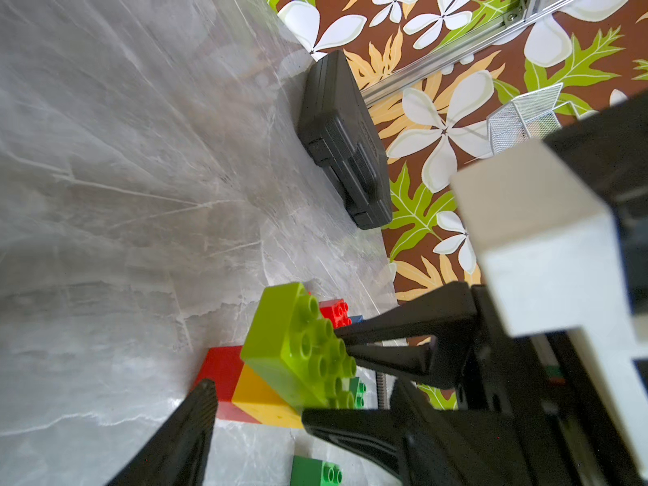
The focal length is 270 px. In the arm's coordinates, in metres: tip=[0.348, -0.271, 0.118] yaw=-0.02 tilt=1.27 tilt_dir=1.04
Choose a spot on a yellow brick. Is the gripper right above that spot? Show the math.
Yellow brick: at (255, 397)
Where the gripper would land: (303, 394)
Error right in the picture ≈ 0.027 m, ignoring height (the point only appears left of the landing spot because of the viewpoint)
Error up in the picture ≈ 0.001 m
Picture right, in the arm's axes = (cos(yaw), sin(yaw)) = (cos(-0.02), sin(-0.02)) = (1.000, -0.020)
Picture up, in the arm's axes = (-sin(yaw), cos(yaw)) = (0.020, 1.000)
Move = error right × picture right + error up × picture up = 0.027 × (1.000, -0.020) + 0.001 × (0.020, 1.000) = (0.027, 0.000) m
New position = tip + move = (0.348, -0.271) + (0.027, 0.000) = (0.375, -0.271) m
Length of the move = √(0.027² + 0.000²) = 0.027 m
Lined up (within 0.02 m)? 0.027 ≥ 0.02, so no
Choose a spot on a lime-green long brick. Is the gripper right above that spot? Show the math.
Lime-green long brick: at (293, 350)
Where the gripper would land: (303, 394)
Error right in the picture ≈ -0.003 m
Error up in the picture ≈ 0.014 m
Picture right, in the arm's axes = (cos(yaw), sin(yaw)) = (cos(-0.02), sin(-0.02)) = (1.000, -0.020)
Picture up, in the arm's axes = (-sin(yaw), cos(yaw)) = (0.020, 1.000)
Move = error right × picture right + error up × picture up = -0.003 × (1.000, -0.020) + 0.014 × (0.020, 1.000) = (-0.003, 0.014) m
New position = tip + move = (0.348, -0.271) + (-0.003, 0.014) = (0.345, -0.257) m
Length of the move = √((-0.003)² + 0.014²) = 0.014 m
Lined up (within 0.02 m)? 0.014 < 0.02, so yes
